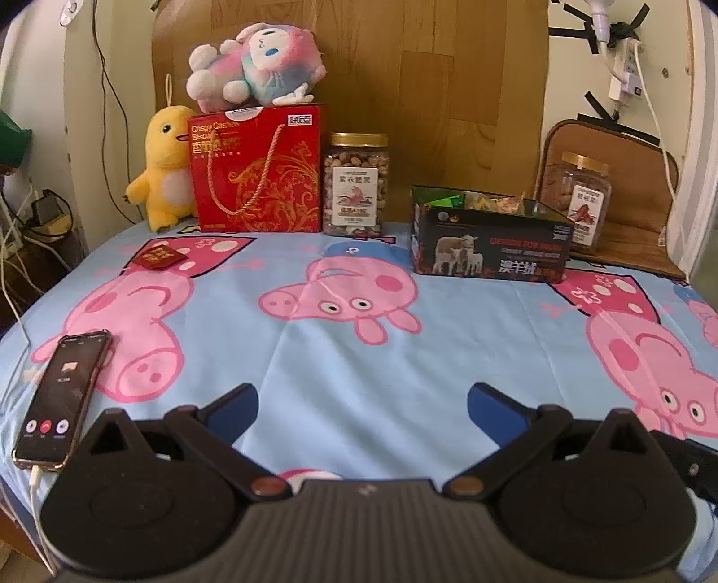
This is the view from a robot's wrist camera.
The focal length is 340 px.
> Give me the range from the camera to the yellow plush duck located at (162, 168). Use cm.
About 44.2 cm
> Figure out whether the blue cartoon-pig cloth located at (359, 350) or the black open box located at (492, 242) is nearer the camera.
The blue cartoon-pig cloth
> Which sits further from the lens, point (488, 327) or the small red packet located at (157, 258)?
The small red packet located at (157, 258)
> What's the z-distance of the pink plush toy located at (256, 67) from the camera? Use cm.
About 36.7 cm
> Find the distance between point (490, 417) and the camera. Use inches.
About 4.7 in
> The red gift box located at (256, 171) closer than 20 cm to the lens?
No
